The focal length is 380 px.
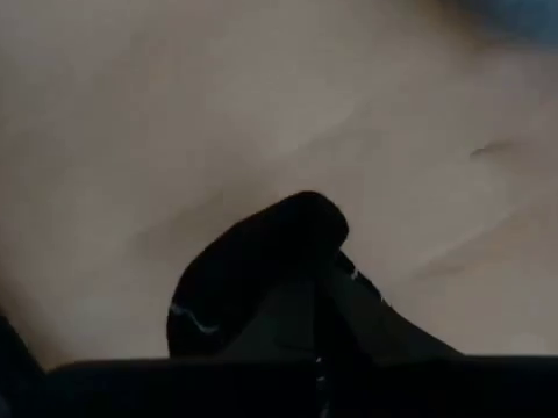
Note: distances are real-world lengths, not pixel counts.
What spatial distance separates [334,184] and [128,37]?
0.116 m

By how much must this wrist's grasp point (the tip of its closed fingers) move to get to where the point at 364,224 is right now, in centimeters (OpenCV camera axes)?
(3.2, -1.2, 8.1)

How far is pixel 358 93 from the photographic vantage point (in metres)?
0.183

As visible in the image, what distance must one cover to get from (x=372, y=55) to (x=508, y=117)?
0.079m

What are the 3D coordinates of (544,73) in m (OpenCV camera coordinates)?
(0.137, -0.070, 0.192)

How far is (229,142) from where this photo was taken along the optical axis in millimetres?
178

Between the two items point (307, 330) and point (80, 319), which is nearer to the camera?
point (307, 330)

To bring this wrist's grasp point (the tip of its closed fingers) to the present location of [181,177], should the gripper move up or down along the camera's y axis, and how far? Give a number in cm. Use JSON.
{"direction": "up", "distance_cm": 3.5}

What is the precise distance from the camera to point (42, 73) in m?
0.166

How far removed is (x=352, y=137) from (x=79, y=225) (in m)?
0.136

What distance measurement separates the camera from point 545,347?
211 millimetres

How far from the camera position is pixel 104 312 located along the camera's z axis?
18.1 centimetres

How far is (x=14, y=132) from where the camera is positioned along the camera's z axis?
0.167m

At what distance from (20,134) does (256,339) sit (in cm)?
16.4

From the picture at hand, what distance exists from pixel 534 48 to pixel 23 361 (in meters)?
0.291

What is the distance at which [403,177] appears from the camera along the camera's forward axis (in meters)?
0.190

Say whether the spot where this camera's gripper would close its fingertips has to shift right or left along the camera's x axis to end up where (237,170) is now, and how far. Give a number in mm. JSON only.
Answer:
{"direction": "left", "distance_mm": 31}

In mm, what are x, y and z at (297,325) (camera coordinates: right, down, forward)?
(3, 21, 67)

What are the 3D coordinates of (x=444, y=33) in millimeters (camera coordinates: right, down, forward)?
(82, -87, 184)

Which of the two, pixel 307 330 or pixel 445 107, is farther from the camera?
pixel 445 107

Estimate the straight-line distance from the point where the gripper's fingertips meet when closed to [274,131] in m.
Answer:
0.092

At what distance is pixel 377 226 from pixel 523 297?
9.6cm

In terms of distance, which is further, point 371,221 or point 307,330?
point 371,221

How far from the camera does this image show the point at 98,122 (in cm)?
17.1

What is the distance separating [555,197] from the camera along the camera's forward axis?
0.658 ft
